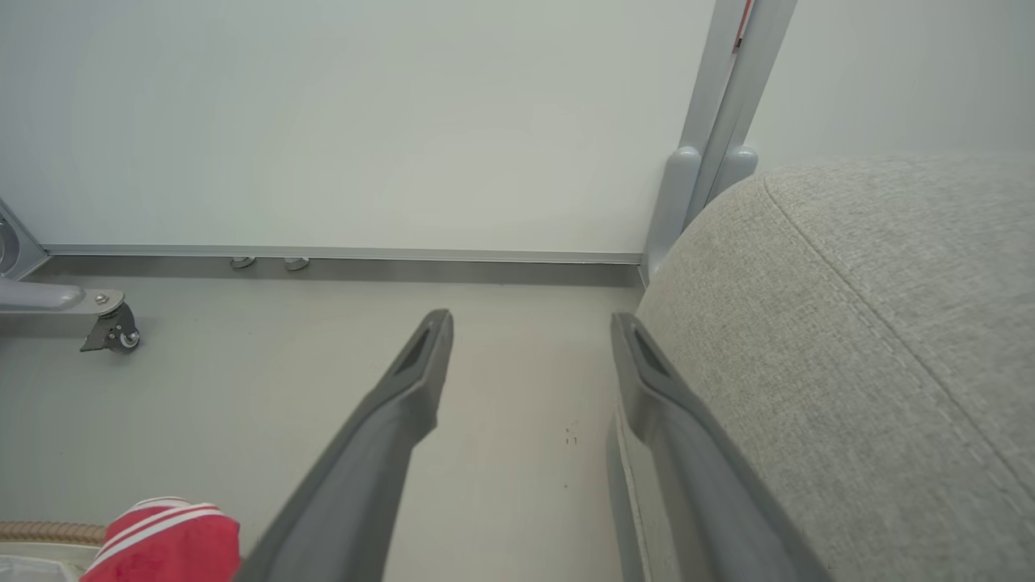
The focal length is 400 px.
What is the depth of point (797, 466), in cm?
13.8
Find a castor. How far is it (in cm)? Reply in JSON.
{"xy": [112, 336], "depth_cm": 49.4}
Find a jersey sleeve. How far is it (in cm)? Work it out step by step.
Location: (162, 534)
Opposite edges: (103, 539), (238, 539)
Apparent span = 238 − 103 = 135 px
Physical span ≈ 6.9 cm
Depth = focal length × physical span ÷ apparent span = 400 × 6.9 ÷ 135 = 20.4 cm
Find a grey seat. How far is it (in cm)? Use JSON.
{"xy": [873, 339], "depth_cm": 13.5}
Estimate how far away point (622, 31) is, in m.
0.396
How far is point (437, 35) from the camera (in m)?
0.400
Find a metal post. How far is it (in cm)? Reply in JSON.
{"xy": [720, 122], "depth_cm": 45.6}
